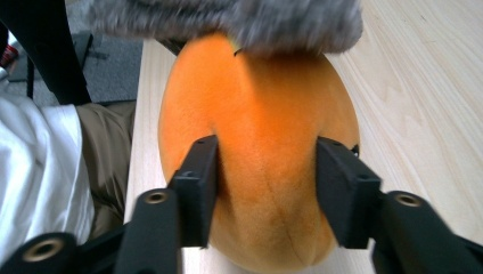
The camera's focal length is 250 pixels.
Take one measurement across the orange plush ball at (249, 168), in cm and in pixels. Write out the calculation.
Real span ≈ 8.1 cm
Endpoints: (229, 256), (275, 56)
Apparent span = √((275 - 229)² + (256 - 56)²) = 205 px
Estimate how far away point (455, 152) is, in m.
0.21
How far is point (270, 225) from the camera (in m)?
0.09
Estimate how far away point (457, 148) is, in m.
0.21
